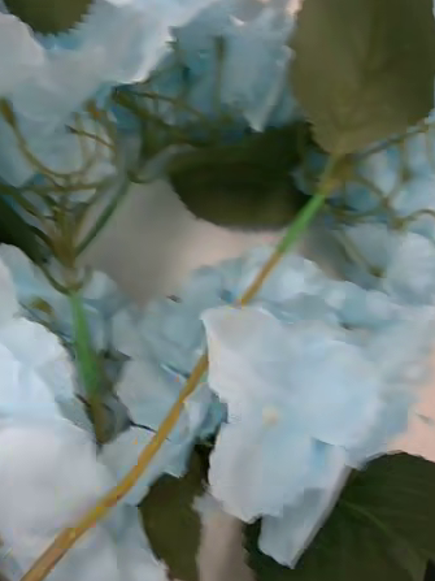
(1) Pixel [146, 407] — depth (inches)?
Solution: Approximately 8.5 inches.
(2) For this image, determine the depth of pixel [24, 280]. [inches]
Solution: Approximately 7.5 inches.
(3) Tell me if pixel [187, 519] is farther away than pixel [314, 426].
Solution: Yes.
(4) Need depth of pixel [353, 494] from the camera. [inches]
Solution: Approximately 7.5 inches.
(5) distance from camera to pixel [221, 1] (inches)?
Solution: Approximately 8.1 inches.
(6) What's the depth to pixel [234, 502] (inches)?
Solution: Approximately 6.2 inches.
(7) Estimate the distance that separates pixel [353, 494] and pixel [221, 1]. [inches]
Solution: Approximately 7.8 inches.
